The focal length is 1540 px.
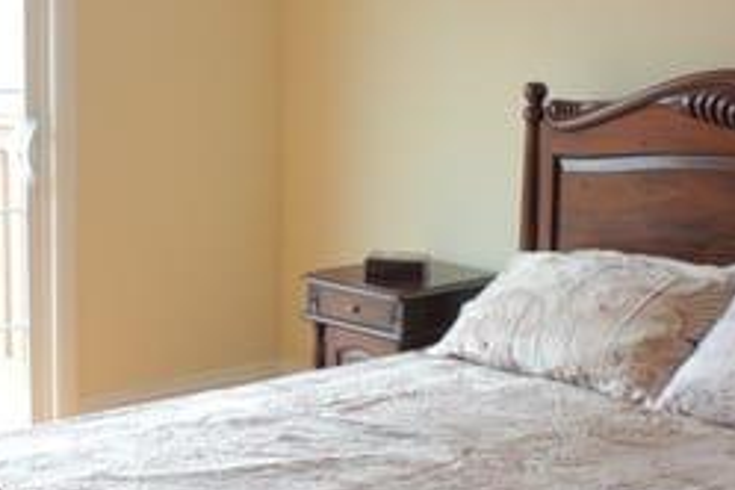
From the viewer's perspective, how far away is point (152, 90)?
5.07 m

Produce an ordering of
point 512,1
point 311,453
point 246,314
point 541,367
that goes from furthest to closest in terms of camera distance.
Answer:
point 246,314, point 512,1, point 541,367, point 311,453

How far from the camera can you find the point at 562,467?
317 centimetres

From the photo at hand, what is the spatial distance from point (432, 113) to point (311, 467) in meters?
2.04

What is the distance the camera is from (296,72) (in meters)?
5.40

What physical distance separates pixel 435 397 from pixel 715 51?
123cm

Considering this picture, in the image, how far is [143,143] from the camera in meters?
5.07

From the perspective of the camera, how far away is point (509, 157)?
4698 millimetres

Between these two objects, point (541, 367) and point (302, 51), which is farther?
point (302, 51)

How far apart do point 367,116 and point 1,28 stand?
1235mm

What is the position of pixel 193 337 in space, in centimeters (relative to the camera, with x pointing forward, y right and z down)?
(533, -61, 32)

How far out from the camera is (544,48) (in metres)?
4.57

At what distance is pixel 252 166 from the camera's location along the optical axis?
5.42 m

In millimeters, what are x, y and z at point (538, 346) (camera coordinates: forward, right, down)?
(3886, 426, 256)

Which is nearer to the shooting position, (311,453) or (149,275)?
(311,453)

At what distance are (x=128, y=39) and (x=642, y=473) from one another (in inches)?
100

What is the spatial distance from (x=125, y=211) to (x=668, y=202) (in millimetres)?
1848

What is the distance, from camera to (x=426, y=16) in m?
4.91

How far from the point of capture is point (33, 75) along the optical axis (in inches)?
188

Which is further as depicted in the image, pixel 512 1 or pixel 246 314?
pixel 246 314

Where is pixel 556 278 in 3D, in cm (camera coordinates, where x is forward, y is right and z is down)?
(403, 49, 9)

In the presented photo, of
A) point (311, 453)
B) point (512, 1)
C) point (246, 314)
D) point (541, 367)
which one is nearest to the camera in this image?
point (311, 453)

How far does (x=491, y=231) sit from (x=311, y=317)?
0.61 meters
